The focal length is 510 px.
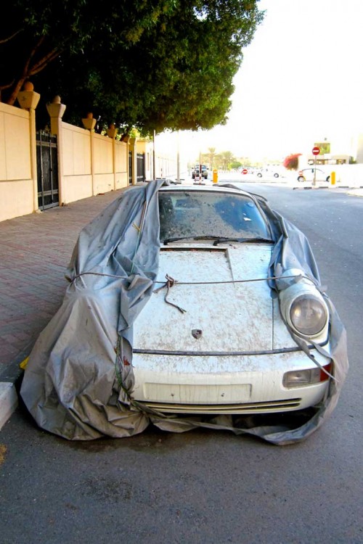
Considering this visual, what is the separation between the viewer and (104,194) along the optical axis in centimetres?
2416

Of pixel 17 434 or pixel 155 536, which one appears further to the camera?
pixel 17 434

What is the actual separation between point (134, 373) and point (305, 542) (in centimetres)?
129

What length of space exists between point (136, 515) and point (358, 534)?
3.55 ft

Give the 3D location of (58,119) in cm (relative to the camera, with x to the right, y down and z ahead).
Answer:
(-416, -516, 1720)

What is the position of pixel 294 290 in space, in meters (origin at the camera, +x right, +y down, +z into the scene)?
(0.75, 0.12, 3.37)

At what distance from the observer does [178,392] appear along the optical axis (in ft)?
10.1

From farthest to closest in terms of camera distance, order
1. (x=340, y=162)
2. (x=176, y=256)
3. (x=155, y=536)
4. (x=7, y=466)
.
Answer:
(x=340, y=162) → (x=176, y=256) → (x=7, y=466) → (x=155, y=536)

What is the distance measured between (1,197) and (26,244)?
3.31 meters

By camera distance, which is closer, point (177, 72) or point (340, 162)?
point (177, 72)

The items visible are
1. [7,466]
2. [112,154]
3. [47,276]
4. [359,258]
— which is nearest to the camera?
[7,466]

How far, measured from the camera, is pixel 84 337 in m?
3.27

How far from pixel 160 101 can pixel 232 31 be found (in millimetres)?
5227

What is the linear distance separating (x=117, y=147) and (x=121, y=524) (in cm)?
2718

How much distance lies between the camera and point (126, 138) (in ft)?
102

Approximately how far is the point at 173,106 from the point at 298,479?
21001 mm

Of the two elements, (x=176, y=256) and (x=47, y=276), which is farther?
(x=47, y=276)

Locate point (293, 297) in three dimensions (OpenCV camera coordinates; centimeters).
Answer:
(73, 16, 331)

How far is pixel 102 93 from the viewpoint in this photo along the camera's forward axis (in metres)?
15.5

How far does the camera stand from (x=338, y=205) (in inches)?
845

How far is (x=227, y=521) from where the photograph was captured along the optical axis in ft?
8.30

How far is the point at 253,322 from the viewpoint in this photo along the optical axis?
3.35 m

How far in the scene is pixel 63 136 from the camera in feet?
59.1
